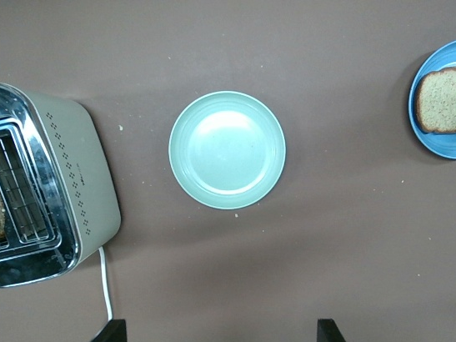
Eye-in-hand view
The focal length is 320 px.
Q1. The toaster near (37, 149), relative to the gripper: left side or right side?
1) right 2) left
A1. 2) left

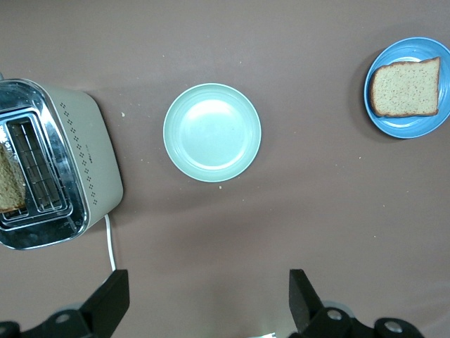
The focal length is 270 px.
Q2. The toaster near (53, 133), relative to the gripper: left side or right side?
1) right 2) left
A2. 2) left

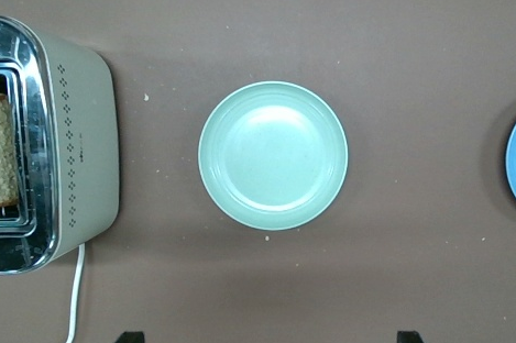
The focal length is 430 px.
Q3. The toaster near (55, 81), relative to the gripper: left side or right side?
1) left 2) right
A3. 1) left

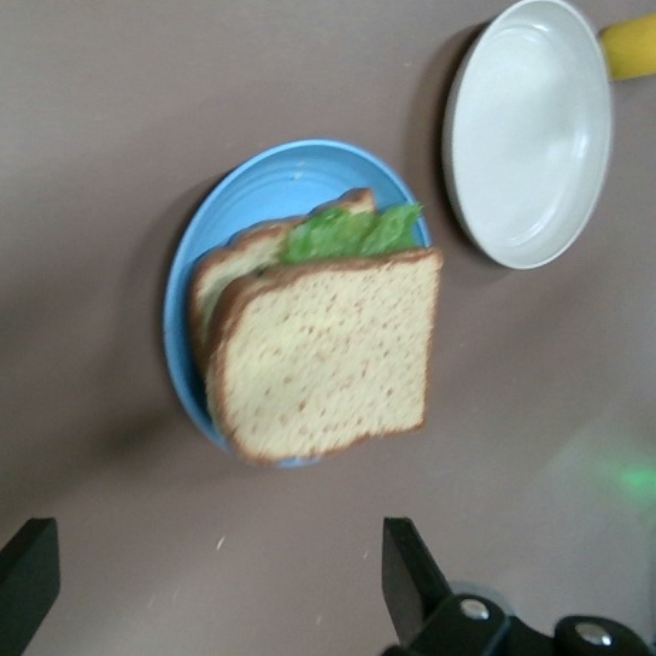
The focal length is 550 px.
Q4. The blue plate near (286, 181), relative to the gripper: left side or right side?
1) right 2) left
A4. 1) right

